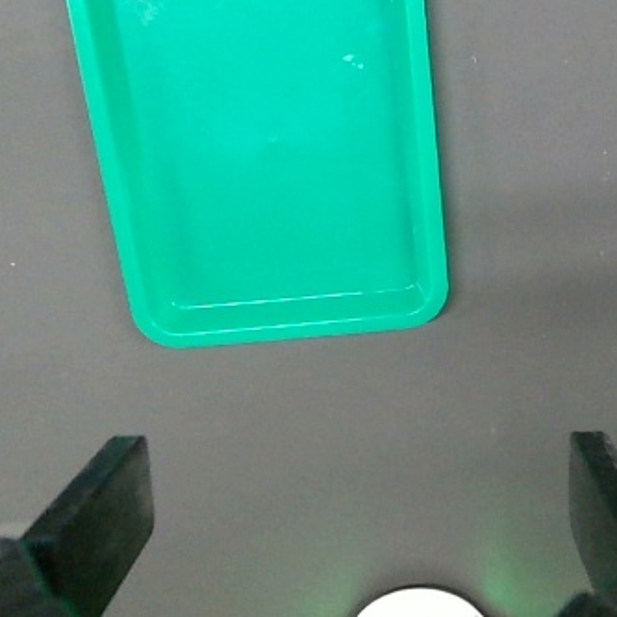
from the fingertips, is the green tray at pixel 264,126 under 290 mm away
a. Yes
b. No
b.

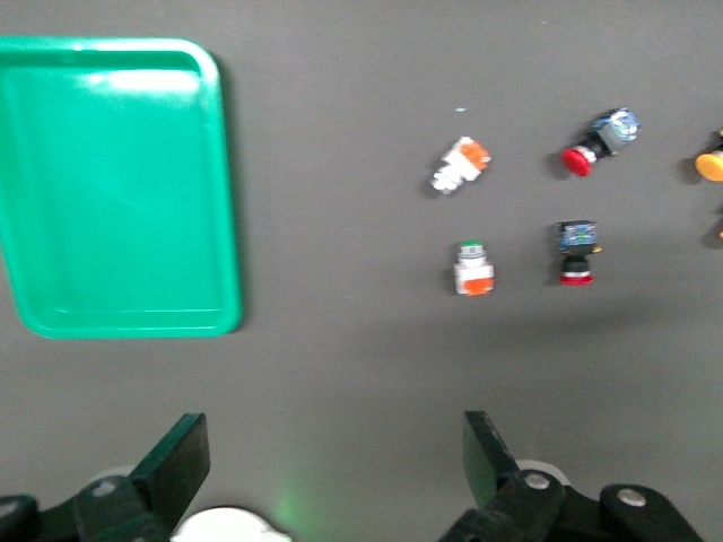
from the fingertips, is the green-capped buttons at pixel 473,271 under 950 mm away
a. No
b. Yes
b.

